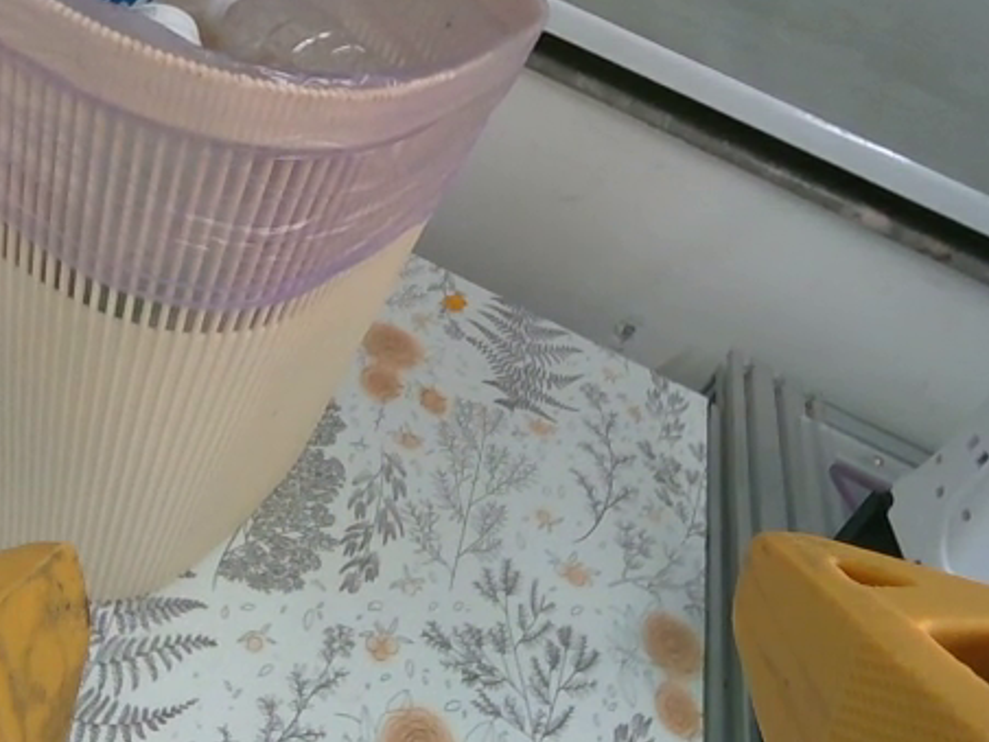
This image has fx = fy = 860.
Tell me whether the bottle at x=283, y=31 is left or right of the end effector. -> Left.
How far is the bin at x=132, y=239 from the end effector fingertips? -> ~18.2 cm.
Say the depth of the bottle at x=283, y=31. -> ~40.6 cm.
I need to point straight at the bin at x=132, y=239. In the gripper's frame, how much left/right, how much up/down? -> 8.0 cm to the left and 3.1 cm down.
